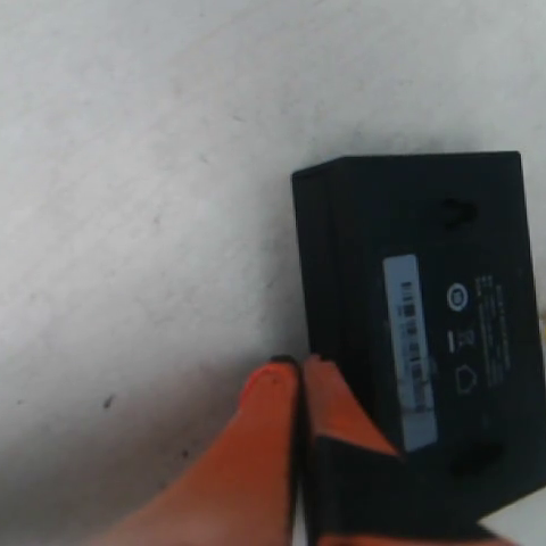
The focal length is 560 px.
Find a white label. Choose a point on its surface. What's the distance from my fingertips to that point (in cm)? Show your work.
Where the fingertips would meet: pixel (304, 397), depth ≈ 12.0 cm
White label: pixel (410, 347), depth ≈ 11.9 cm
Ahead = object depth - fingertip depth = 11.9 - 12.0 = -0.1 cm
Right of the fingertips ≈ 2.2 cm
Down from the fingertips ≈ -1.1 cm
Distance = sqrt(ahead^2 + right^2 + down^2) = sqrt((-0.1)^2 + 2.2^2 + (-1.1)^2) = 2.5 cm
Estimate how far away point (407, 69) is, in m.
0.157
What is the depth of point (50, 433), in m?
0.105
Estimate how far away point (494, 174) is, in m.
0.137
